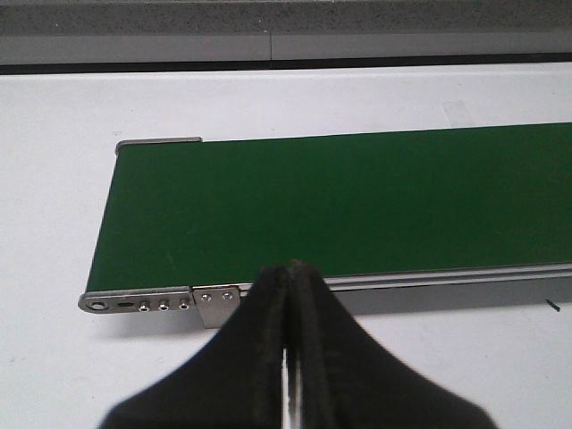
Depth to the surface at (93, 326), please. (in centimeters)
37.0 centimeters, roughly.
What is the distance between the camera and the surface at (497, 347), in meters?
Roughly 0.360 meters.
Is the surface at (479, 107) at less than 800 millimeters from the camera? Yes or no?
yes
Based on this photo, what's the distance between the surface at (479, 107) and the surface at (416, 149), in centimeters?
I get 19.8 centimeters.
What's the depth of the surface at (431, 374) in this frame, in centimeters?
I'd say 34.7 centimeters.
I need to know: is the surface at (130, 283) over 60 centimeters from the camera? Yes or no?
no
